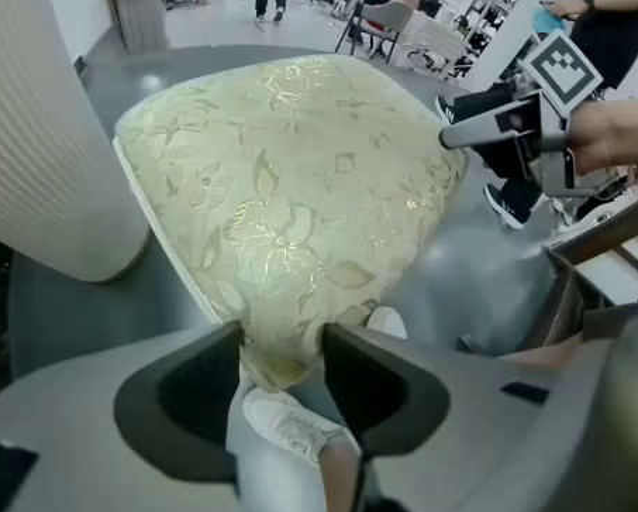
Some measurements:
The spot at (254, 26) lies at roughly 55in from the camera.
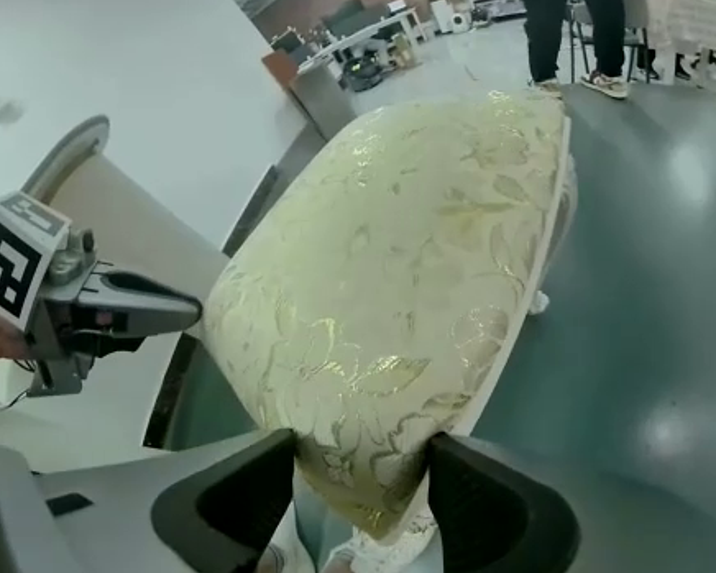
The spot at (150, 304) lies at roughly 7in from the camera.
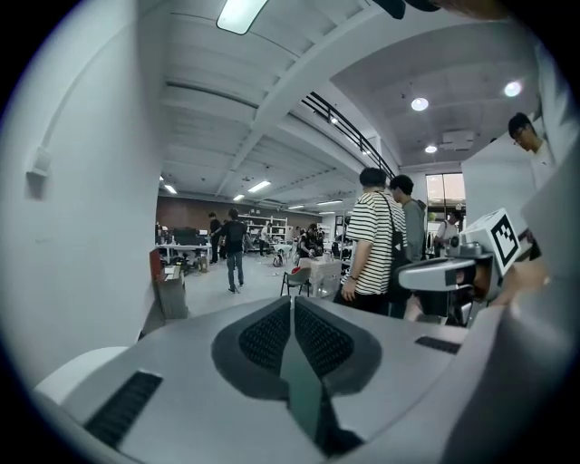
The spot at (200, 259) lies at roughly 145in from the camera.
